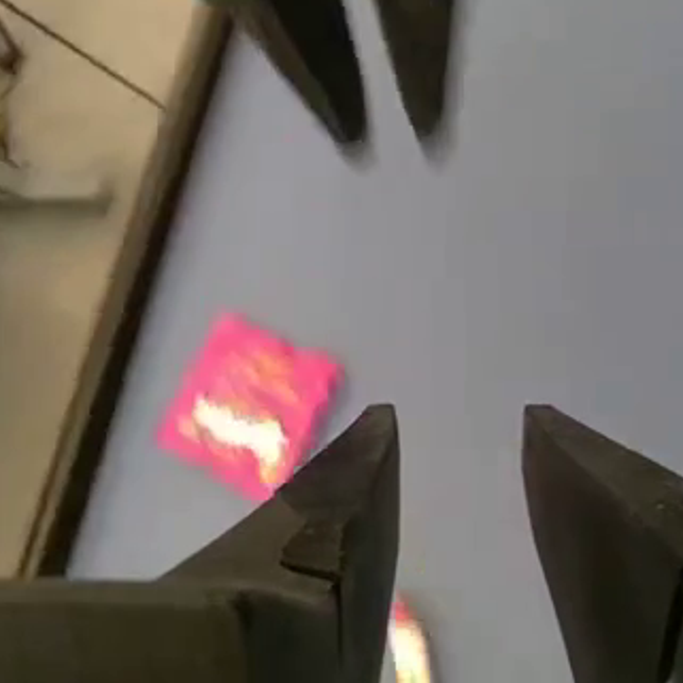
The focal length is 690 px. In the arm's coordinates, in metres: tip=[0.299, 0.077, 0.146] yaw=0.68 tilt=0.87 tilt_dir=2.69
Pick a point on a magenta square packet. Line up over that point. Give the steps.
Magenta square packet: pixel (247, 409)
Where the gripper would land: (638, 546)
Offset right in the picture ≈ -0.171 m
Offset up in the picture ≈ 0.071 m
Picture right, in the arm's axes = (cos(yaw), sin(yaw)) = (cos(0.68), sin(0.68)) = (0.778, 0.629)
Picture up, in the arm's axes = (-sin(yaw), cos(yaw)) = (-0.629, 0.778)
Move = offset right · picture right + offset up · picture up = -0.171 · (0.778, 0.629) + 0.071 · (-0.629, 0.778) = (-0.178, -0.052) m
New position = tip + move = (0.299, 0.077) + (-0.178, -0.052) = (0.121, 0.025) m
Length of the move = √((-0.178)² + (-0.052)²) = 0.185 m
Lined up before the move (within 0.02 m)? 0.185 ≥ 0.02, so no
